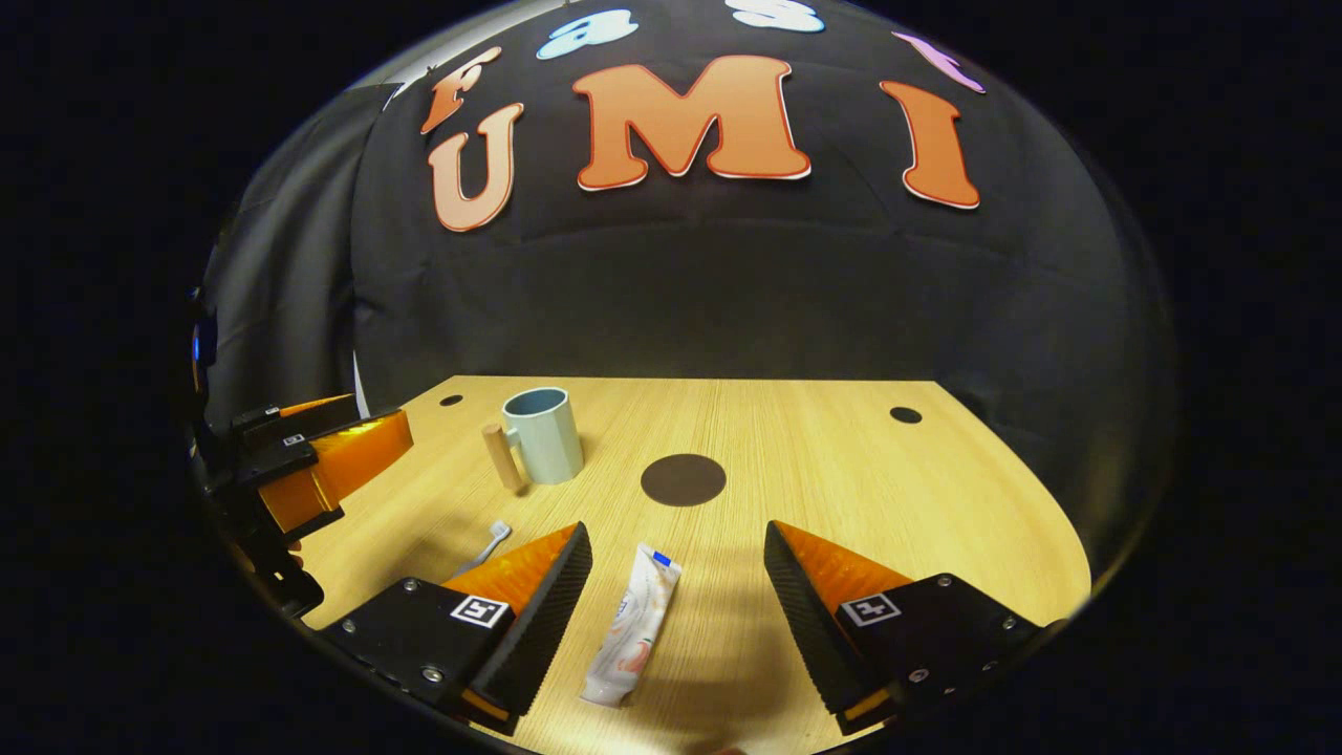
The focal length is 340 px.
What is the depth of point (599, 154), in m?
0.40
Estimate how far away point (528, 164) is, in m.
0.42
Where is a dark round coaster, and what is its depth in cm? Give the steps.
Location: (683, 478)
Edges: (641, 480), (726, 480)
Size in the image = 726 - 641 = 85 px
Physical size ≈ 9.0 cm
Distance = focal length * physical size / size in the image = 340 * 9.0 / 85 = 36.0 cm
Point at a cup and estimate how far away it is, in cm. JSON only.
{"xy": [542, 426], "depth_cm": 31.3}
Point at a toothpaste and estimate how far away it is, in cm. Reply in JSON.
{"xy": [635, 622], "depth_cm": 17.5}
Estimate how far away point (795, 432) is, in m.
0.41
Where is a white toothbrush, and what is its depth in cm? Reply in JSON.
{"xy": [500, 531], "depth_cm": 26.5}
